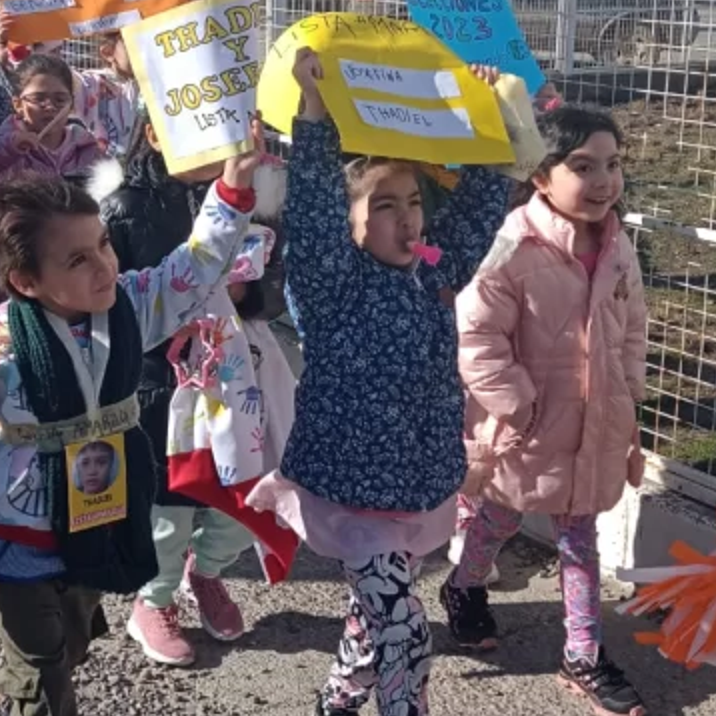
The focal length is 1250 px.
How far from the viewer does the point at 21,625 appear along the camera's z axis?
8.57 feet

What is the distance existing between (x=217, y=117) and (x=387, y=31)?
0.49 meters

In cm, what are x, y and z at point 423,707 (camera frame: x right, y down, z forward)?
(14, 78, 287)

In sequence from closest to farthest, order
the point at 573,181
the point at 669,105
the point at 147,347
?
the point at 147,347
the point at 573,181
the point at 669,105

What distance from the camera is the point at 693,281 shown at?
6.06m

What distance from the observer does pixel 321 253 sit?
9.16 feet

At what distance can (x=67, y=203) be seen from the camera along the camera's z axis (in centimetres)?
245

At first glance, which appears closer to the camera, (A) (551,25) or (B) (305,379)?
(B) (305,379)

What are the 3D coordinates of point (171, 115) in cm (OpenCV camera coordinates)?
(-39, -51, 257)

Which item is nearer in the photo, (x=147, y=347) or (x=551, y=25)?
(x=147, y=347)

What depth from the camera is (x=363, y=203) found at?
281 cm

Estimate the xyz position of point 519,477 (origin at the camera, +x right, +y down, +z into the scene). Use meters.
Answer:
(0.44, 0.32, 3.51)

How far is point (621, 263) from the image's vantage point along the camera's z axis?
348cm

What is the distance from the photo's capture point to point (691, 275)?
6.03 metres

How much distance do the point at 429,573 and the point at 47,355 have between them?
2.00 meters

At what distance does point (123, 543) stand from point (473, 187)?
3.87 feet

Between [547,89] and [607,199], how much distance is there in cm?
72

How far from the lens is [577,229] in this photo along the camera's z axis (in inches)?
135

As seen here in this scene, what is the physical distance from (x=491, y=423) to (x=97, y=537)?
139 centimetres

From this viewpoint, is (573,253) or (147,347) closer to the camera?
(147,347)

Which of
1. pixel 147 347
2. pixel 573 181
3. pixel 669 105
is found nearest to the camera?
pixel 147 347

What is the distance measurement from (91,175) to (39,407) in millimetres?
1384

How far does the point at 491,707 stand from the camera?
345cm
